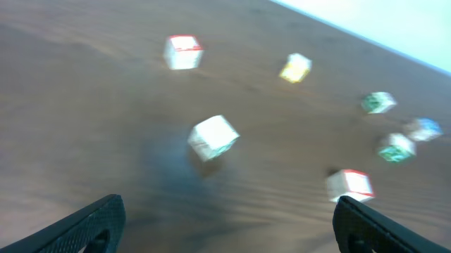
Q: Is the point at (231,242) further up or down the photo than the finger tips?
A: Down
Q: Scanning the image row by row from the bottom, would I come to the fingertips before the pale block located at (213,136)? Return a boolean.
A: True
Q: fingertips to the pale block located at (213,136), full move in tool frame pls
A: 0.5 in left, 1.3 in down and 4.8 in forward
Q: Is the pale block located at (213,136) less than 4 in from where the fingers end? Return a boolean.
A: False
